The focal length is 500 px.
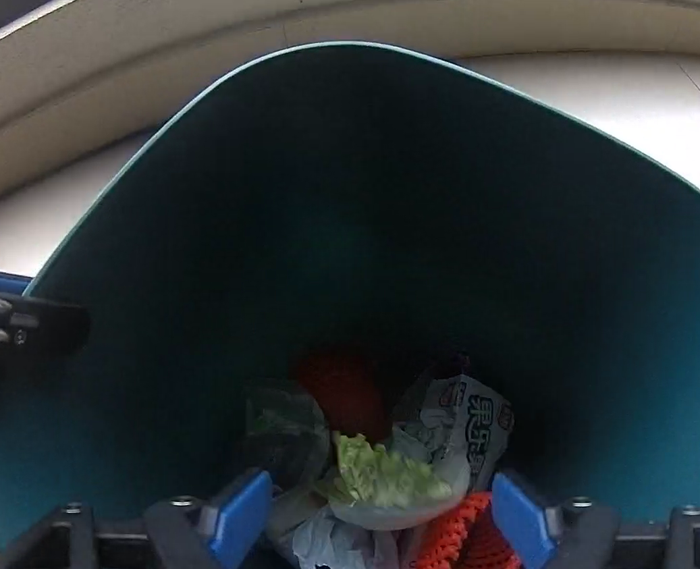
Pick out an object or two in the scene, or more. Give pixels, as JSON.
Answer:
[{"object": "bin", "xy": [698, 279]}, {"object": "trash", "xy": [387, 476]}]

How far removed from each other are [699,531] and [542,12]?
0.716 m

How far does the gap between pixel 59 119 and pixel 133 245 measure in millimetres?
479

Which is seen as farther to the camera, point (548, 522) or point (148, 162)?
point (148, 162)

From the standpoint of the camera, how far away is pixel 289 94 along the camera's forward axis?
18.7cm

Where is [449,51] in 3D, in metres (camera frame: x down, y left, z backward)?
(-0.332, -0.130, -0.636)

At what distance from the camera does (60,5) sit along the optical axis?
1.388 feet

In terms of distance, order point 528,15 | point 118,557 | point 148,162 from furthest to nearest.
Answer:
point 528,15, point 148,162, point 118,557

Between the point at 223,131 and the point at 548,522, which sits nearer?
the point at 548,522

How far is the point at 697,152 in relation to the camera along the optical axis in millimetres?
550

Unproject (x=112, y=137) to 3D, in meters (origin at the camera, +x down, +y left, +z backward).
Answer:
(-0.208, 0.320, -0.598)

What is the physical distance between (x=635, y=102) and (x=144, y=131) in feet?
2.201

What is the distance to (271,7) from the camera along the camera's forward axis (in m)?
0.529

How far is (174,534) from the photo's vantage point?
0.079m

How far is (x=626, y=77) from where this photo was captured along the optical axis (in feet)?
2.016

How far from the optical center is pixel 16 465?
0.150 m

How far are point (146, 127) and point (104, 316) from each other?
0.486 meters

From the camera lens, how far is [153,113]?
0.599m
